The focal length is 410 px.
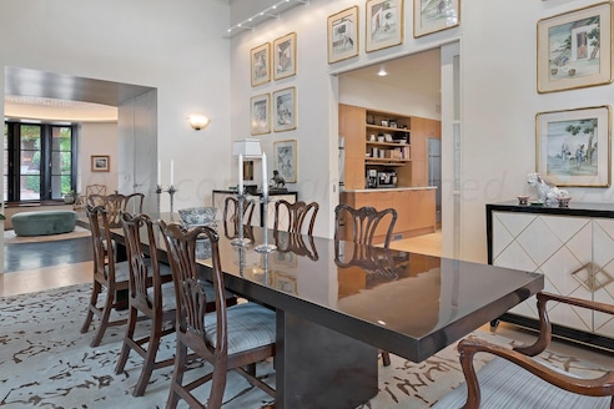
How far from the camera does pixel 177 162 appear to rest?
6545 mm

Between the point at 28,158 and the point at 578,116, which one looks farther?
the point at 28,158

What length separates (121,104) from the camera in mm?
7540

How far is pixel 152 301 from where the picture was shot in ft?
7.58

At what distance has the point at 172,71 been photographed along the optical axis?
6452 mm

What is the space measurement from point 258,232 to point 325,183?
90.8 inches

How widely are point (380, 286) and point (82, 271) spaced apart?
493cm

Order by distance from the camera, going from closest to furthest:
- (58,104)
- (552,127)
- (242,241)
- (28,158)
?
1. (242,241)
2. (552,127)
3. (58,104)
4. (28,158)

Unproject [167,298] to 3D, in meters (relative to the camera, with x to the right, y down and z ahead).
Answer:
(-0.80, 0.54, 2.45)

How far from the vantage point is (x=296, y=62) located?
5.61 metres

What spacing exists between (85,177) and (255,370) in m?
11.7

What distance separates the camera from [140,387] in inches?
89.5

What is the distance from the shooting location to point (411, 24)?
411 cm

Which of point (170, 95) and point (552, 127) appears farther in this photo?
point (170, 95)

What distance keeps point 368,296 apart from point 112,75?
5809mm

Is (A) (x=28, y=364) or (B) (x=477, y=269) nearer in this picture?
(B) (x=477, y=269)

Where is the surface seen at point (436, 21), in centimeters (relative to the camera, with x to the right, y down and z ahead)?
(129, -182, 387)

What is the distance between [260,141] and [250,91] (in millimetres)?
891

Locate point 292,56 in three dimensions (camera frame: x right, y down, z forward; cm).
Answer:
(-19, -208, 565)

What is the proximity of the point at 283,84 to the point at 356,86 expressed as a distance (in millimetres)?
1542

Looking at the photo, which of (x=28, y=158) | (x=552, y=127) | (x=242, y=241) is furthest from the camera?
(x=28, y=158)

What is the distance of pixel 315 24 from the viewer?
529cm

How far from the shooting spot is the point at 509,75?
333 cm
